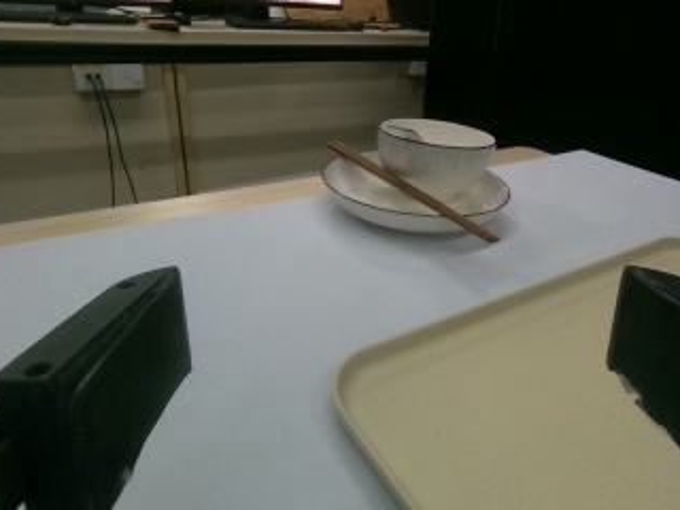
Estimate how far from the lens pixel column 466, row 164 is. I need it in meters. 0.409m from the camera.
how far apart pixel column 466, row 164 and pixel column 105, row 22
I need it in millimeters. About 1320mm apart.
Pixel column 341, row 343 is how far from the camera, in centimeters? That's 27.9cm.
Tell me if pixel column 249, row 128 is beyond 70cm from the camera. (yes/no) Yes
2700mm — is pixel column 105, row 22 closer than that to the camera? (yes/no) Yes
